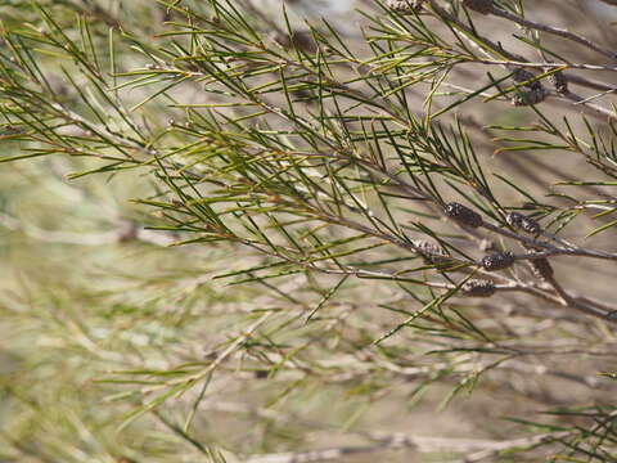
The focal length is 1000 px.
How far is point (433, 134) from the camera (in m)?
0.353
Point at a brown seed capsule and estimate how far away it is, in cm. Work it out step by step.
Pixel: (463, 215)
Endpoints: (445, 207), (482, 223)
Size in the image = sqrt((482 - 445)^2 + (223 - 207)^2) = 40 px
Real size: about 1.4 cm
Distance = focal length * real size / size in the image = 1000 * 1.4 / 40 = 35.0 cm
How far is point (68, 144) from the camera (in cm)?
37.1
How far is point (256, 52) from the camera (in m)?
0.346
